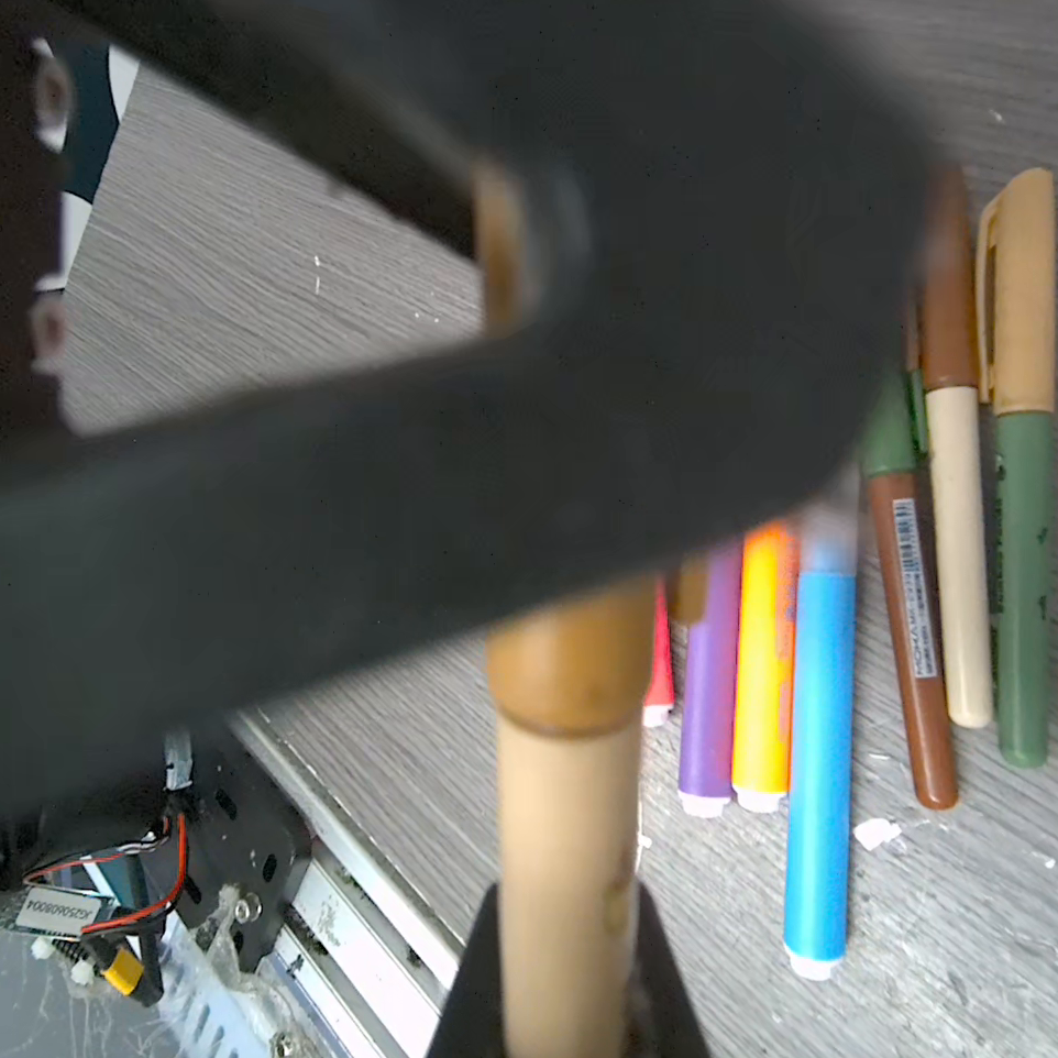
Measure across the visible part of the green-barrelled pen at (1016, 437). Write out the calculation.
True span ≈ 13.6 cm
Edges: (1016, 177), (1016, 766)
Apparent span = 766 - 177 = 589 px
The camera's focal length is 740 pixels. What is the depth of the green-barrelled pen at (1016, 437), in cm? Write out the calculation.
Distance from the camera = focal length · true span / apparent span = 740 · 13.6 / 589 = 17.1 cm
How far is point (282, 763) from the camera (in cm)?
31.2
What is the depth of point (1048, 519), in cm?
17.8
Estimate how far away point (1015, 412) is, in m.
0.181
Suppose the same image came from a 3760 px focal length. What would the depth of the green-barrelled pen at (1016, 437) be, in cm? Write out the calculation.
Distance from the camera = focal length · true span / apparent span = 3760 · 13.6 / 589 = 86.8 cm
